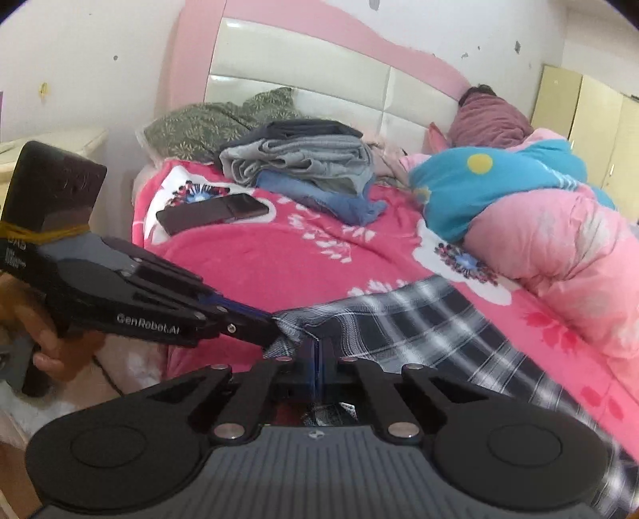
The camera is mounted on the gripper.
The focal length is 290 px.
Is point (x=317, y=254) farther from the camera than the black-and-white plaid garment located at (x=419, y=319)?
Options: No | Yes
Yes
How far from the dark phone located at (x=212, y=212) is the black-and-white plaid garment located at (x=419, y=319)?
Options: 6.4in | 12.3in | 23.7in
12.3in
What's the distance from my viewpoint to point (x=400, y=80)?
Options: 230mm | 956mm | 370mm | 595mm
956mm
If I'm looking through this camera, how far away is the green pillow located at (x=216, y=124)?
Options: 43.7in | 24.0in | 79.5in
24.0in
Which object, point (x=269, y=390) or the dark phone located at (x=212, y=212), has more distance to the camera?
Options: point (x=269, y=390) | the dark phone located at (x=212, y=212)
the dark phone located at (x=212, y=212)
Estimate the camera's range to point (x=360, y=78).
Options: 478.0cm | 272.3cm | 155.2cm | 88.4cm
88.4cm
